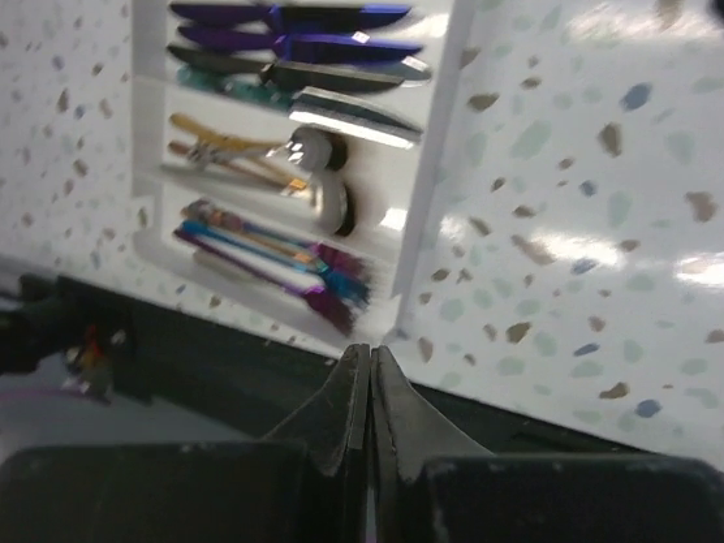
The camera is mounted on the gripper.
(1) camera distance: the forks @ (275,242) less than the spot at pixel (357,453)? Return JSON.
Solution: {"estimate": false}
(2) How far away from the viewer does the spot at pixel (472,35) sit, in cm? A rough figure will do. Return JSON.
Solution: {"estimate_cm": 32}
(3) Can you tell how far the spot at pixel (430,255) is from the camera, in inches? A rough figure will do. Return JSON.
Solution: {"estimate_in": 15}
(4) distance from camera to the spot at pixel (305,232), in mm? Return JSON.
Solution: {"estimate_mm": 387}
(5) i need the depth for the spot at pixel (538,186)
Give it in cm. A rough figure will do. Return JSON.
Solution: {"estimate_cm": 32}
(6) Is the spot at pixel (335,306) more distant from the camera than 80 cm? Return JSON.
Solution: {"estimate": false}
